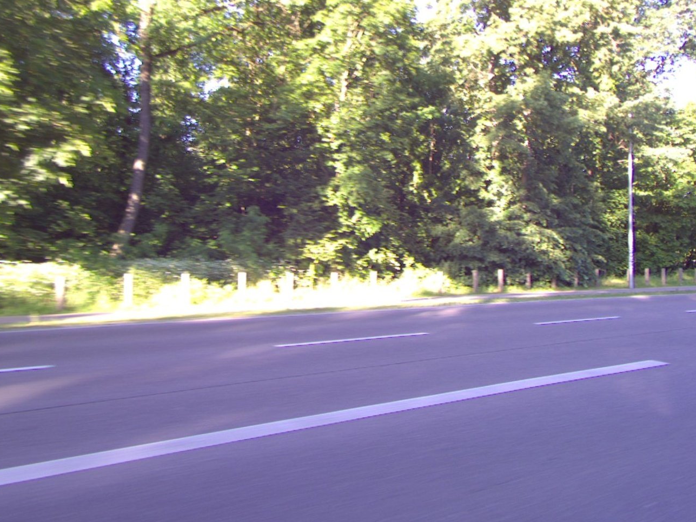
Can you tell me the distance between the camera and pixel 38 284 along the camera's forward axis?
1364cm

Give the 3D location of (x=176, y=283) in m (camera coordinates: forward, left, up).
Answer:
(16.02, 5.29, -0.65)

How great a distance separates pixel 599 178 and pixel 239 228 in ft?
73.0

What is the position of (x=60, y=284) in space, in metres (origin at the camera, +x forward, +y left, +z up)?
(12.71, 7.12, -0.55)

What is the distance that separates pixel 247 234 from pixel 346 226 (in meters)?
3.77

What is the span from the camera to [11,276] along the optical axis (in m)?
12.9

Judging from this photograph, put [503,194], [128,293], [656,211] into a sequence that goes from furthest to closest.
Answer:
[656,211]
[503,194]
[128,293]

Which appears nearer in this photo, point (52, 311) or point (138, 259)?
point (52, 311)

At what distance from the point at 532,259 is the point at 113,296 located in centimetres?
1730

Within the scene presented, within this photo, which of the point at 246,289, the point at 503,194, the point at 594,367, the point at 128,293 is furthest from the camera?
the point at 503,194

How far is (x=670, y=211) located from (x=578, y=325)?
2988 cm

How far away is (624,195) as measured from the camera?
3104cm

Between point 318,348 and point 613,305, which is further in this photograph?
point 613,305

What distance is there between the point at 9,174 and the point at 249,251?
303 inches

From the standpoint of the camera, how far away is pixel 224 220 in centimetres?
1967

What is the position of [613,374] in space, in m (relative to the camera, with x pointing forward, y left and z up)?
(6.75, -3.21, -1.31)

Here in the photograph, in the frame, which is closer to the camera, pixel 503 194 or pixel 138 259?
pixel 138 259

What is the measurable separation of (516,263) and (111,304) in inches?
662

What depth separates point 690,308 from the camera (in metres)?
14.5

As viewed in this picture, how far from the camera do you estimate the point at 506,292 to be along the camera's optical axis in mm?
18678

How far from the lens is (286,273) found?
60.6 ft

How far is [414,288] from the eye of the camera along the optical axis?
2007 centimetres

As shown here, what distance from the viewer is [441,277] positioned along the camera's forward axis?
22626 millimetres
